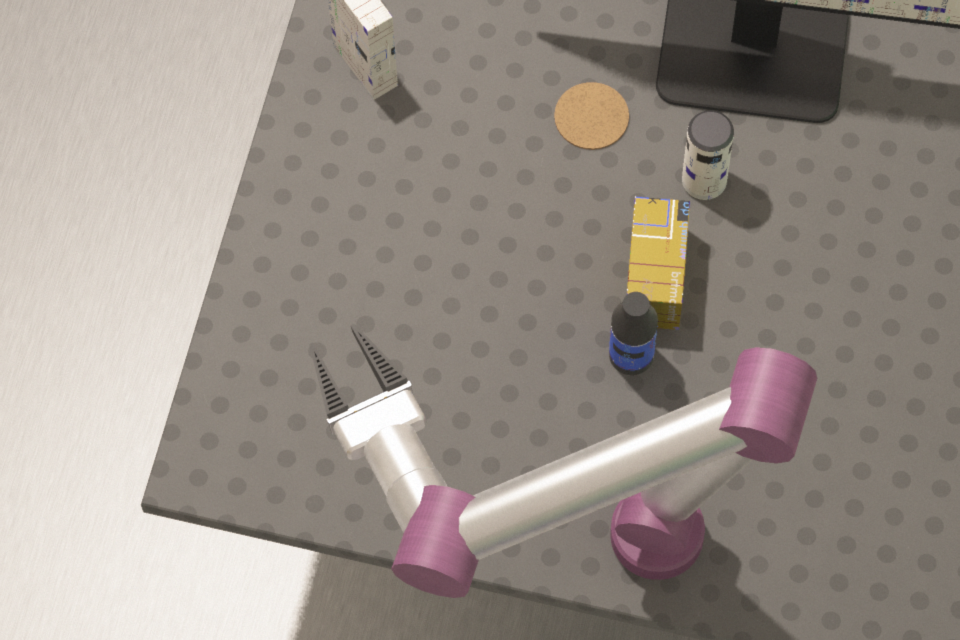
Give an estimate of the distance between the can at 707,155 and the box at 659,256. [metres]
0.13

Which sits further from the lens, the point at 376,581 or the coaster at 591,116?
point at 376,581

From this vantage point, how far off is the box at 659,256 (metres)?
3.38

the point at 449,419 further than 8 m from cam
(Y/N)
N.

